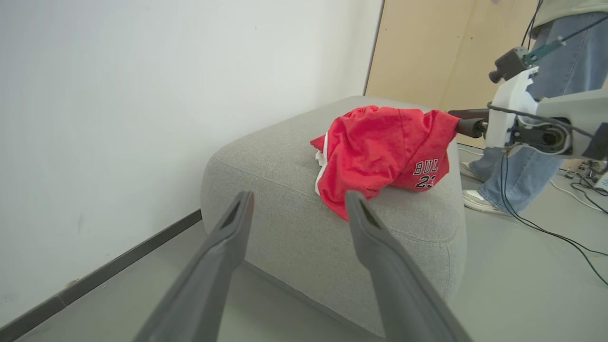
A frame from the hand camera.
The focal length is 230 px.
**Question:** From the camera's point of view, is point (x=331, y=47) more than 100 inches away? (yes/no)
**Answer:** No.

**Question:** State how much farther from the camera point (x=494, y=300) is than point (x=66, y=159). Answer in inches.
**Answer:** 7.4 inches.

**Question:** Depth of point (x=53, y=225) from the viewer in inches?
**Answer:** 18.9 inches.

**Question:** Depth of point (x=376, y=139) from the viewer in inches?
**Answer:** 16.1 inches.

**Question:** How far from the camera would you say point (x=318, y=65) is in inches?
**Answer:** 47.0 inches.

